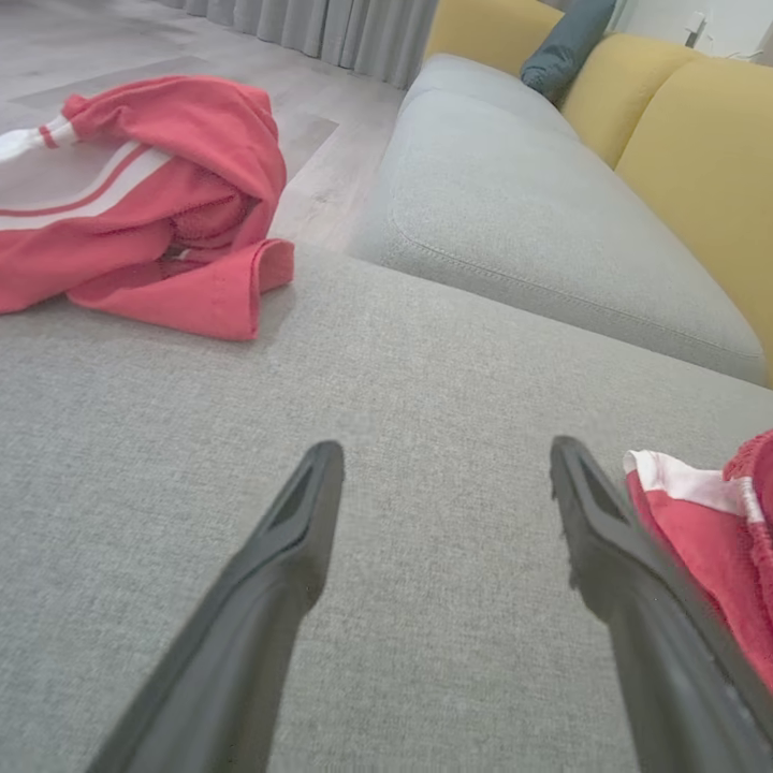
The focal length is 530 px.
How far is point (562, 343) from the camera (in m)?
0.406
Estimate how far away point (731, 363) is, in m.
0.664
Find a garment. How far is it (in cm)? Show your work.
Position in the image: (107, 205)
Opposite edges: (108, 91), (108, 311)
Apparent size = 311 - 91 = 220 px
True size ≈ 9.9 cm
Distance from the camera = focal length × true size / apparent size = 530 × 9.9 / 220 = 23.9 cm
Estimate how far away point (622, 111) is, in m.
1.545
